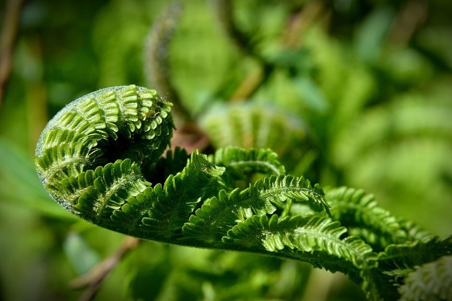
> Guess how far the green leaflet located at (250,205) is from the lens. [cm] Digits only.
14.6
